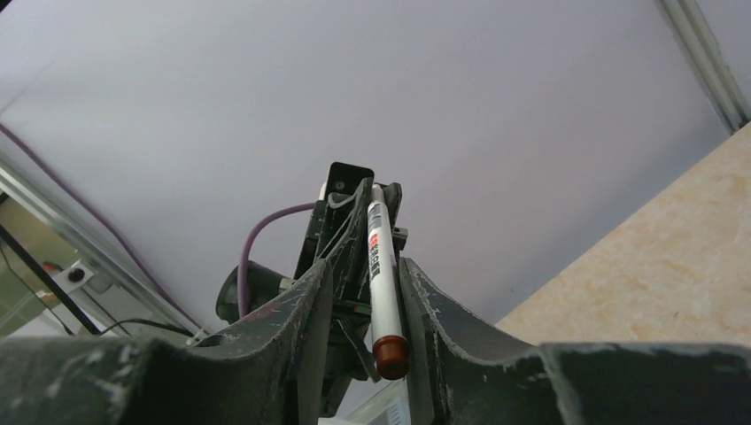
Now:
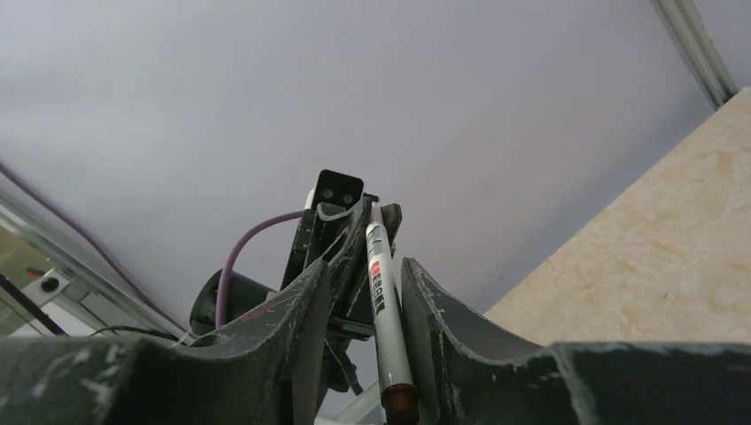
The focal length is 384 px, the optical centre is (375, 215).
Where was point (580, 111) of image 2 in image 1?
[595, 130]
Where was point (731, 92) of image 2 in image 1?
[748, 118]
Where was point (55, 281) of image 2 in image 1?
[81, 272]
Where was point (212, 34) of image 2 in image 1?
[244, 44]
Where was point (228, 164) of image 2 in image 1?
[251, 167]
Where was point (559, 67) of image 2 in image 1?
[576, 87]
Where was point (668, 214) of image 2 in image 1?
[680, 235]
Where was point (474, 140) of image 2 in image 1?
[490, 154]
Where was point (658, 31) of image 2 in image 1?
[675, 56]
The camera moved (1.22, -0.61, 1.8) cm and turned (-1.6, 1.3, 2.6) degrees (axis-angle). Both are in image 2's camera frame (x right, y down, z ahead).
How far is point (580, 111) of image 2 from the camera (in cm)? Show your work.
Same point in image 1: (595, 130)
Lens distortion: small
Corrected for the turn = (595, 130) rotated by (1.6, -1.3, -2.6) degrees = (581, 110)
Shift in x = 581 - 580 = 1 px, too small to triangulate
Depth ≈ 68.0 cm
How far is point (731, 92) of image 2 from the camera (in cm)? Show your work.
Same point in image 1: (748, 118)
Lens distortion: small
Corrected for the turn = (748, 118) rotated by (1.6, -1.3, -2.6) degrees = (729, 92)
Shift in x = 729 - 731 = -2 px, too small to triangulate
Depth ≈ 67.3 cm
